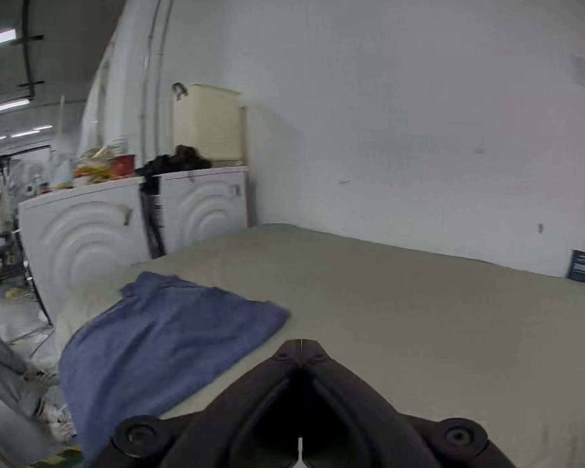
Query: is the spot at [182, 382] more distant from the lens than the spot at [123, 338]
Result: No
Query: What's the depth of the spot at [492, 317] in this frame?
Result: 16.0 inches
Query: Answer this for the image: the spot at [458, 277] closer to the camera than the spot at [426, 124]?
Result: Yes
Query: How far is the spot at [182, 382] from the spot at [492, 317]?
Result: 27.3 inches
Query: quick q: the spot at [289, 73] under 30 inches from the cam?
Result: No
Query: Measure how far the spot at [458, 277] and the spot at [316, 332] are from each other.
Result: 21.7 inches
Query: Tell me if the spot at [316, 332] is beyond 30 inches from the camera.
Result: No
